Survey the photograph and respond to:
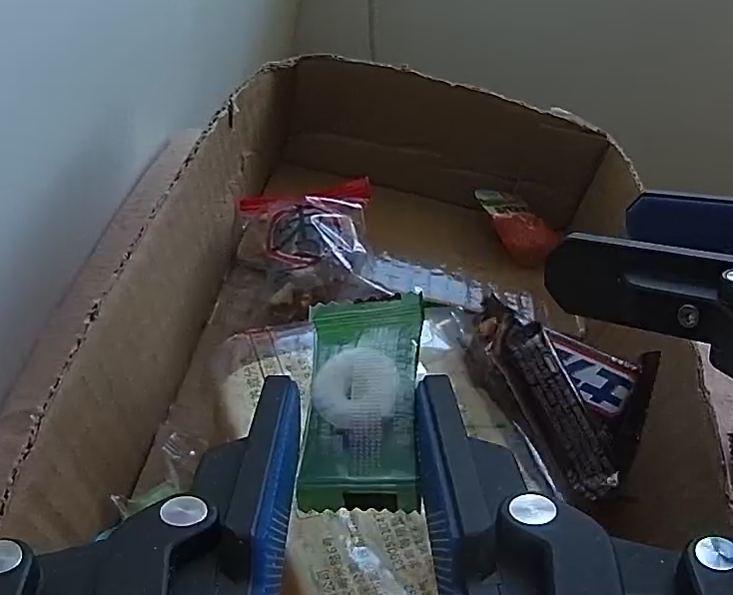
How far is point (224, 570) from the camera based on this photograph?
0.245 ft

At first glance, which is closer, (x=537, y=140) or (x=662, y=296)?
(x=662, y=296)

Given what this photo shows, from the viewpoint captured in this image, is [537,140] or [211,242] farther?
[537,140]

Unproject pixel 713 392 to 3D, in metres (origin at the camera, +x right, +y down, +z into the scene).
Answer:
(0.160, 0.047, 0.250)

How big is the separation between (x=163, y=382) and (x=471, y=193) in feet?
0.599

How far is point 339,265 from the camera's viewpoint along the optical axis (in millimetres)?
205

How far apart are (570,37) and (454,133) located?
450mm

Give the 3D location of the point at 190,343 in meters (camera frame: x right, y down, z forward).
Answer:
(-0.059, 0.016, 0.201)

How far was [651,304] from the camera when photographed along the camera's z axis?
11.8cm

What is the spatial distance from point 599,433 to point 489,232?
138mm

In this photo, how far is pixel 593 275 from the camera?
0.433ft

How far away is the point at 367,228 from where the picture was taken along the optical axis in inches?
10.81

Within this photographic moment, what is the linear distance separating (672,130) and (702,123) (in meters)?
0.044

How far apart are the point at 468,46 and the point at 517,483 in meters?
0.649

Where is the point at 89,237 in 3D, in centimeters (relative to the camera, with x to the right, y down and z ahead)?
(-11.9, -2.4, 24.3)

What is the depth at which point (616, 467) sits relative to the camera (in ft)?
0.563

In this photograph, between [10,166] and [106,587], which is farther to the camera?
[10,166]

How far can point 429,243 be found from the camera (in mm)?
276

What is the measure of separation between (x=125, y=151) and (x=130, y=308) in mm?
141

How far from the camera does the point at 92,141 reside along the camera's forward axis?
22.5 cm

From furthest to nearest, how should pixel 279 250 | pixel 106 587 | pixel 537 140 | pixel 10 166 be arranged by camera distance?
pixel 537 140, pixel 279 250, pixel 10 166, pixel 106 587

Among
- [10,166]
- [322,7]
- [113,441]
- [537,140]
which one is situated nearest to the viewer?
[113,441]

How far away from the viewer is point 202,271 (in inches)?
8.19
